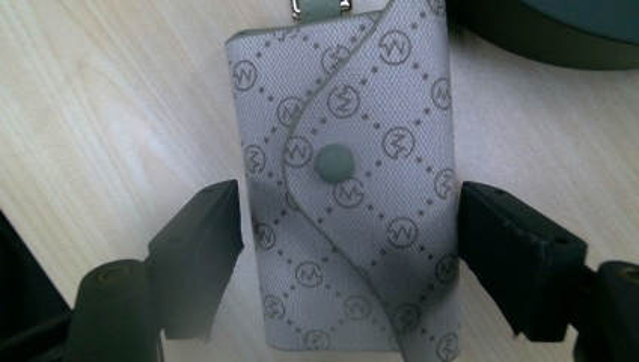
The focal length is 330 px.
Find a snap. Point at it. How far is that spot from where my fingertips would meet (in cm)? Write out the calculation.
Where the fingertips would meet: at (344, 199), depth ≈ 11.2 cm
Snap: at (332, 165), depth ≈ 8.9 cm
Forward = object depth − fingertip depth = 8.9 − 11.2 = -2.3 cm
Right of the fingertips ≈ -0.5 cm
Down from the fingertips ≈ -1.1 cm
Total distance = √(forward² + right² + down²) = √((-2.3)² + (-0.5)² + (-1.1)²) = 2.6 cm
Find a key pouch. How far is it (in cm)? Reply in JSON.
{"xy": [354, 181], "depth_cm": 9.0}
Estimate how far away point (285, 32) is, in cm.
9.4
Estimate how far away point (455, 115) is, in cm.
10.8
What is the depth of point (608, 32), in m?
0.07
